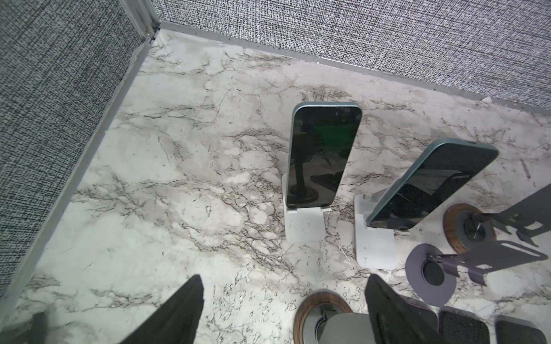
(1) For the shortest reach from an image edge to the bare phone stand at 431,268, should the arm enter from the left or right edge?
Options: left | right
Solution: right
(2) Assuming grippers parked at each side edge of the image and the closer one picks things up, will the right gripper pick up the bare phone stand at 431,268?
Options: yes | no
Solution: yes
